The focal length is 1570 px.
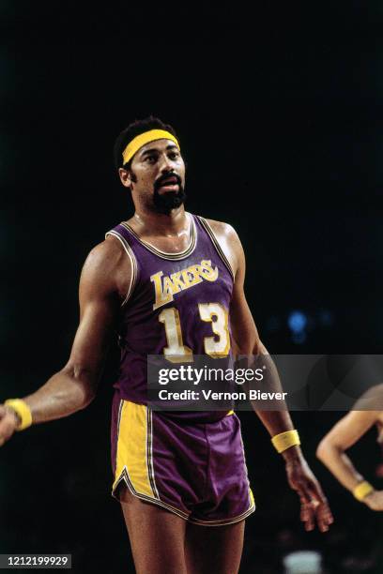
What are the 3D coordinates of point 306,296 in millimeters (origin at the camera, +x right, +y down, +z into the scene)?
(596, 51, 8164)

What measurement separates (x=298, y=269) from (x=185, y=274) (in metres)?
2.71

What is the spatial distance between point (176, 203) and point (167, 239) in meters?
0.13

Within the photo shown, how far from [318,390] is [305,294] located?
2.57 feet

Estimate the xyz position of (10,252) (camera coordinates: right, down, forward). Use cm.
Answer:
(-90, -17, 782)

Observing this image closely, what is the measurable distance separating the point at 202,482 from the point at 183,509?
0.13 meters

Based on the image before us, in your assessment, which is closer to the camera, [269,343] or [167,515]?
[167,515]

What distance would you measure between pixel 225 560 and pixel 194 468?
387 millimetres

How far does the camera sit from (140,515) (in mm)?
5055

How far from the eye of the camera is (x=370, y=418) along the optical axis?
6539 millimetres

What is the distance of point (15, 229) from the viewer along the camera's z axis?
786 centimetres

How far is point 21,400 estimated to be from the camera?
491cm

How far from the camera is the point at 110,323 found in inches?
213

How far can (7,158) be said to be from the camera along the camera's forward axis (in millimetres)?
7840

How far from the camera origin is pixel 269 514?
837 cm

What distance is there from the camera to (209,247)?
574cm

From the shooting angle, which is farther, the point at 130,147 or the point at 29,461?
the point at 29,461

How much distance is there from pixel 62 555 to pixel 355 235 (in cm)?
230

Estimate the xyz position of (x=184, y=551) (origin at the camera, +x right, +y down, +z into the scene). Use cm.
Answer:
(-2, 91, 539)

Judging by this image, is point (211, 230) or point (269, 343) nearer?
point (211, 230)

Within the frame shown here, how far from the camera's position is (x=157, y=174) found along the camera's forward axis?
5.66m
